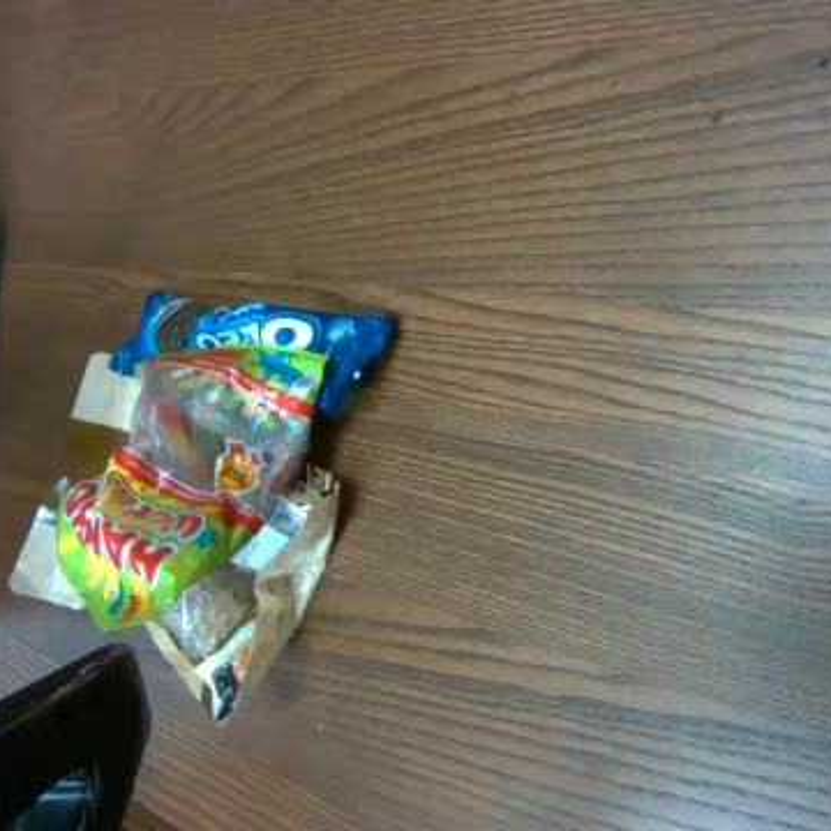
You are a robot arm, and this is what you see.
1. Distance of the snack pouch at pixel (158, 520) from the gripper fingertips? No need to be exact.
317 millimeters
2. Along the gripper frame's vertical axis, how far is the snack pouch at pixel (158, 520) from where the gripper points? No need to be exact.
down: 128 millimeters
